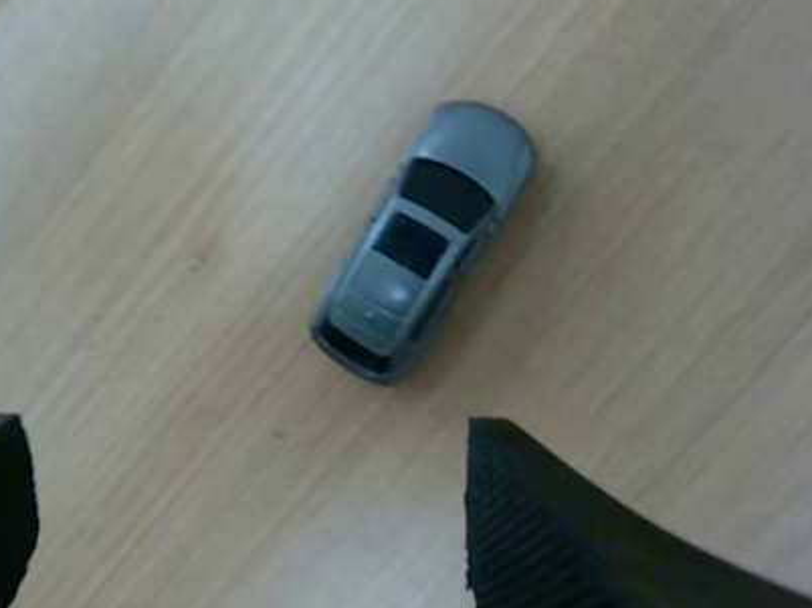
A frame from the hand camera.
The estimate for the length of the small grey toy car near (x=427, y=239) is 6.7 cm.
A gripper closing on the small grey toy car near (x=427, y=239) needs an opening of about 2.4 cm.
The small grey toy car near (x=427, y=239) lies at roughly 16.7 cm from the camera.
